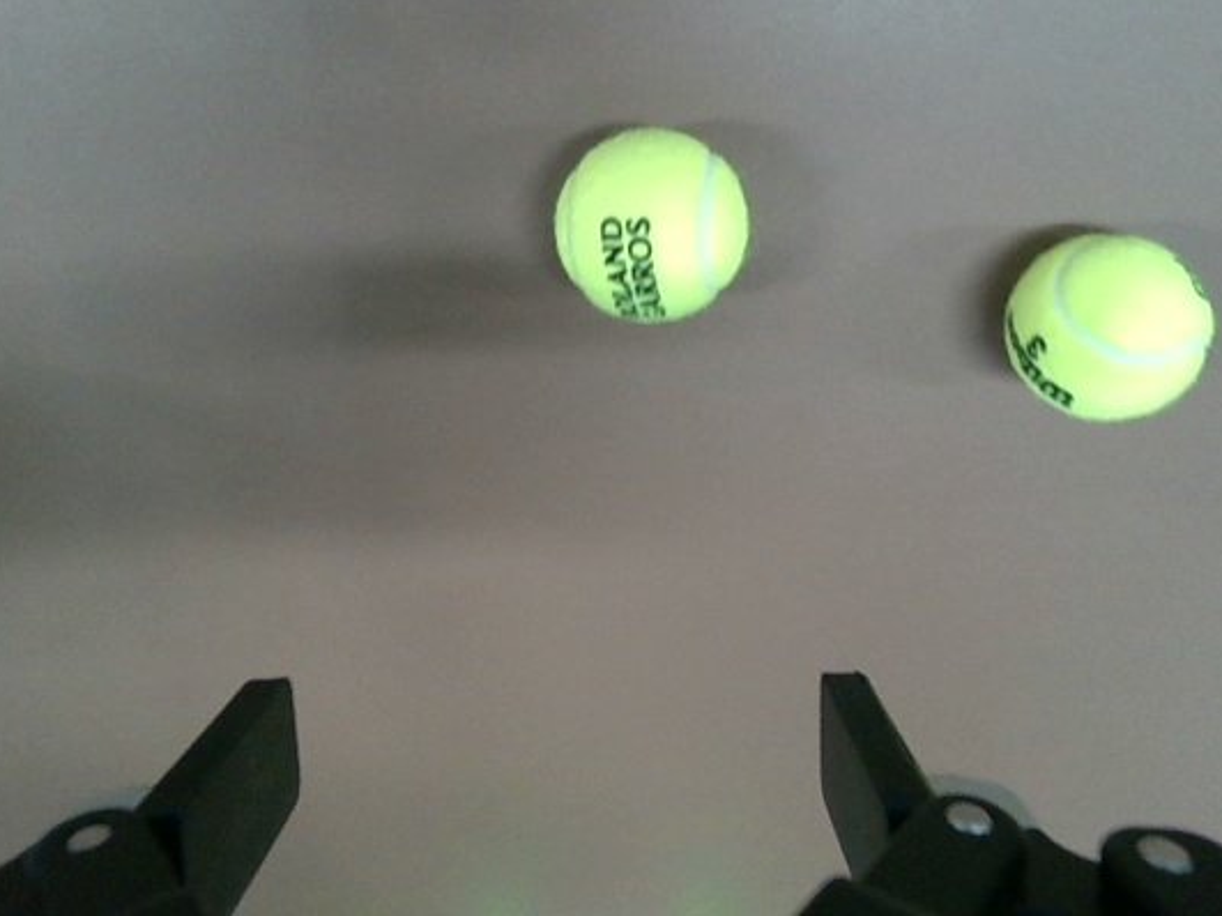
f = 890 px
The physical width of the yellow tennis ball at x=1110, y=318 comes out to 0.067m.
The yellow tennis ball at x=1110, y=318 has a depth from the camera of 0.301m.
